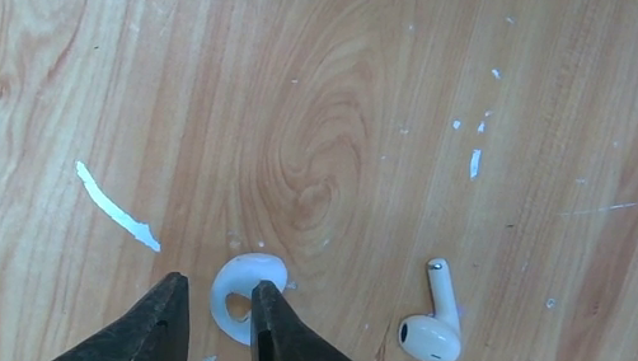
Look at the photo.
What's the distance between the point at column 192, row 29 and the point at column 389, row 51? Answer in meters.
0.056 m

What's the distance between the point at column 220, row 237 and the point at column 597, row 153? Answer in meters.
0.118 m

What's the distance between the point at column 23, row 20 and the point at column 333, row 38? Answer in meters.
0.084 m

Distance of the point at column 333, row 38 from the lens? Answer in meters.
0.158 m

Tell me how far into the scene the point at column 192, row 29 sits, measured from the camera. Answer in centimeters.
14.9 cm

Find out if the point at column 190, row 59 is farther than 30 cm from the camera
no

